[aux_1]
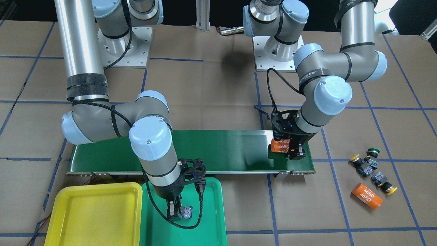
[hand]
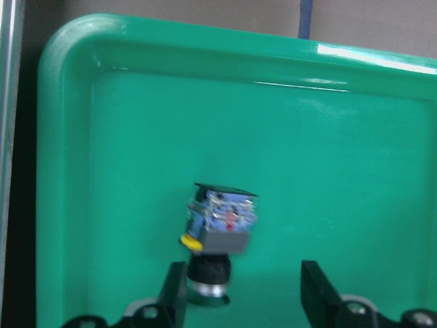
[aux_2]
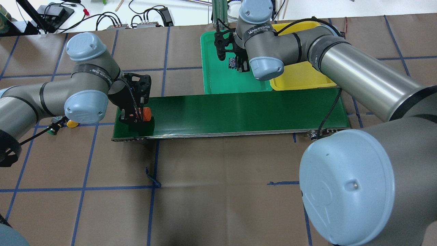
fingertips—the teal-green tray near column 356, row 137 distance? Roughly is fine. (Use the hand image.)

155mm

